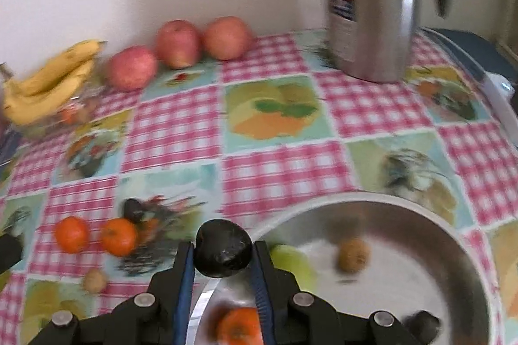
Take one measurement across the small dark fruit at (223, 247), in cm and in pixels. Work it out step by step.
True size ≈ 2.6 cm
Edge pixels: (219, 278), (227, 220)
Size in the image = sqrt((227 - 219)^2 + (278 - 220)^2) = 59 px
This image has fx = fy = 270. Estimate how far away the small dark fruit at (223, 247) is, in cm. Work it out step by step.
Distance = focal length * true size / size in the image = 270 * 2.6 / 59 = 11.9 cm
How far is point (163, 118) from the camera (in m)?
0.334
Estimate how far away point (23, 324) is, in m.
0.218
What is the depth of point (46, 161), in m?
0.356
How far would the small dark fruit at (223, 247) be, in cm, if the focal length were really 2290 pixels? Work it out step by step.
Distance = focal length * true size / size in the image = 2290 * 2.6 / 59 = 100.9 cm
